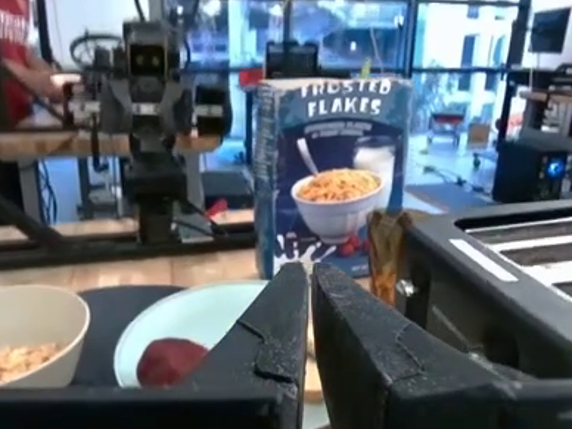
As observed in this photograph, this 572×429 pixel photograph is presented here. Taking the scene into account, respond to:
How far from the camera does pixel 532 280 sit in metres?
0.329

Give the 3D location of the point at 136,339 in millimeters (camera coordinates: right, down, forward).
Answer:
(-159, 133, 507)

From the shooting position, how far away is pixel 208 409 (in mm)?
35

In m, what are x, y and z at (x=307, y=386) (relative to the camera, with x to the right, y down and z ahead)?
(0.018, 0.152, 0.426)

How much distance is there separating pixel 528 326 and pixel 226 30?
172.66 inches

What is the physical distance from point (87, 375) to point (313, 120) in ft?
1.235

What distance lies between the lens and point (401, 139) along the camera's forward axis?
0.634 metres

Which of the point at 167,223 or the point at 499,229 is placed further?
the point at 167,223

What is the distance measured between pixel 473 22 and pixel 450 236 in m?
4.928

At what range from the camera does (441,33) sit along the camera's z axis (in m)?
4.637

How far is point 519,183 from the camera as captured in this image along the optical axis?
11.156 ft

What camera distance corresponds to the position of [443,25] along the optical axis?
4622 mm

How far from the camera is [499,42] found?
469.8 centimetres

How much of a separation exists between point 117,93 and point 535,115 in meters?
3.866

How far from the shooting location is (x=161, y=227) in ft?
2.372

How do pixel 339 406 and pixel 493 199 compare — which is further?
pixel 493 199

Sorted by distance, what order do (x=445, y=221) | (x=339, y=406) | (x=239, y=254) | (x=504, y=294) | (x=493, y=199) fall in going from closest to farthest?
(x=339, y=406) < (x=504, y=294) < (x=445, y=221) < (x=239, y=254) < (x=493, y=199)

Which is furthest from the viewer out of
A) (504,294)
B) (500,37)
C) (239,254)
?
(500,37)

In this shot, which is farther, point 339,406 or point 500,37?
point 500,37

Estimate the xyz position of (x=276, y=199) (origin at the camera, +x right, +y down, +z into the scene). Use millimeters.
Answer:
(-13, -19, 603)

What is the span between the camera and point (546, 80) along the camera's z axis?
3684mm

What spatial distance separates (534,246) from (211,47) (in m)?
4.239

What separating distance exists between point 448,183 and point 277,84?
3.681m
